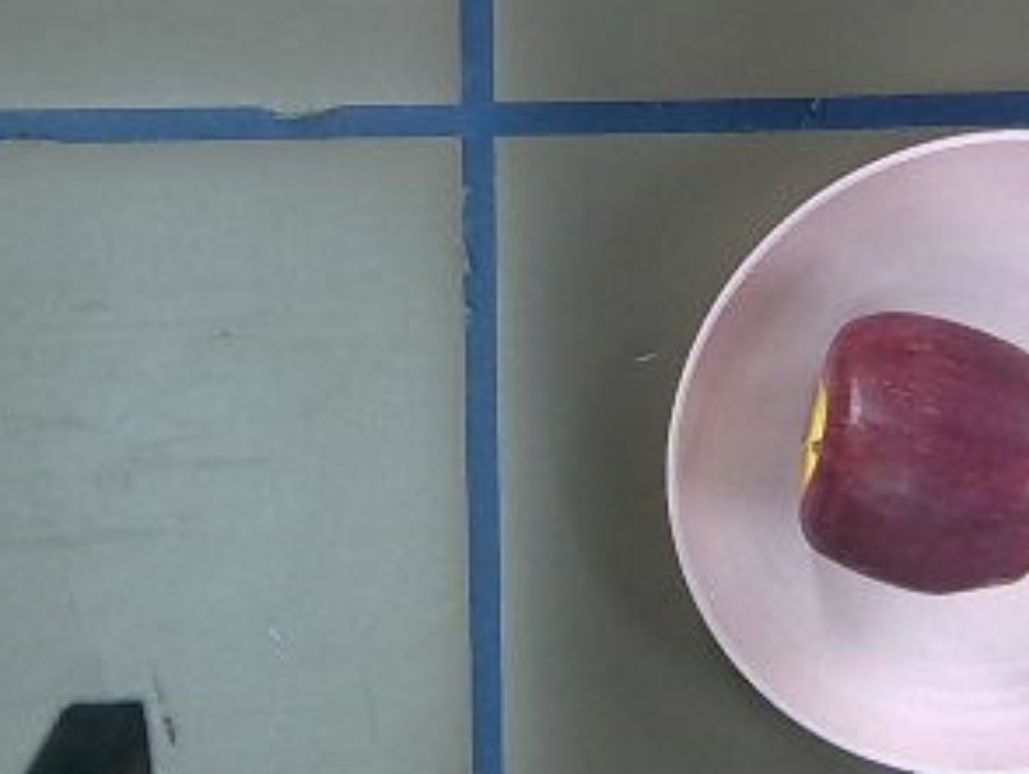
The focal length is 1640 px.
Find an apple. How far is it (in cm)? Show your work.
Pixel: (939, 439)
Edges: (904, 588), (969, 326)
Size in pixels = √((969 − 904)² + (588 − 326)²) = 270 px
Physical size ≈ 7.4 cm
Distance from the camera = focal length × physical size / size in pixels = 1640 × 7.4 / 270 = 44.9 cm
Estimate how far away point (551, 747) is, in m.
0.532
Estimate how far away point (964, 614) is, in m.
0.518
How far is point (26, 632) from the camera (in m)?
0.522
